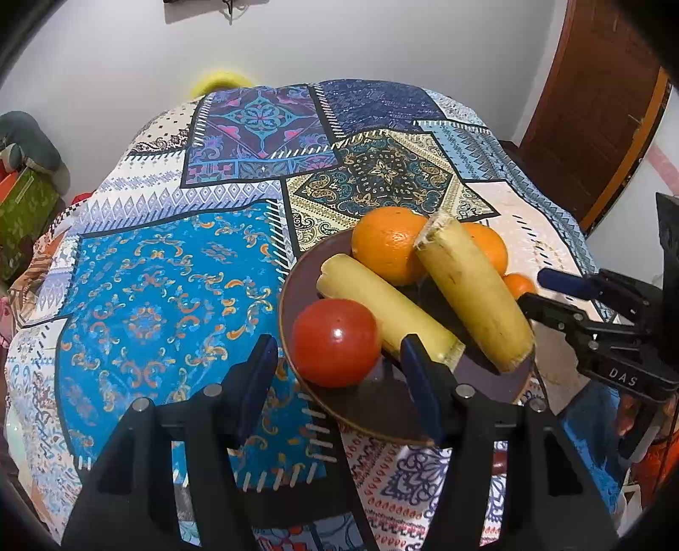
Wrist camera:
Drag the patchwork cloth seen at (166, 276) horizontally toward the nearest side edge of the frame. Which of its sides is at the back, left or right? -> right
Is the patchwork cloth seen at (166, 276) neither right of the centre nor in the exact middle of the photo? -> yes
